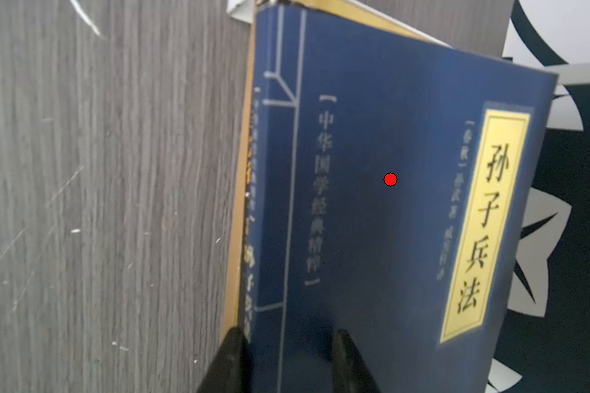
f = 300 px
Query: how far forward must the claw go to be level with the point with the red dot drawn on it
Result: 18 mm.
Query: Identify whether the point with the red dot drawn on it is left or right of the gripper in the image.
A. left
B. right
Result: B
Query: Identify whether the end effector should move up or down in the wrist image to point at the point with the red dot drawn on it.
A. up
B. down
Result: A
